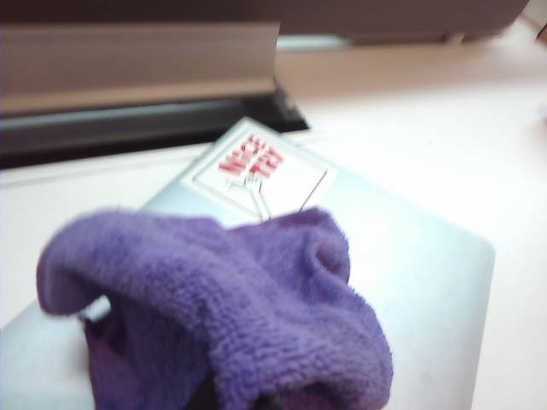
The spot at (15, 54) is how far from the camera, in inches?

Approximately 12.1 in

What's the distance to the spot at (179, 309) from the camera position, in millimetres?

Approximately 97 mm

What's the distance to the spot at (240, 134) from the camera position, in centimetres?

Approximately 32.0 cm

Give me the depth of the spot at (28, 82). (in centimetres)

Approximately 32.7 cm

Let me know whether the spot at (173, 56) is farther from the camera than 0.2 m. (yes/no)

Yes

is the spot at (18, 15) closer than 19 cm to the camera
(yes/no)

No

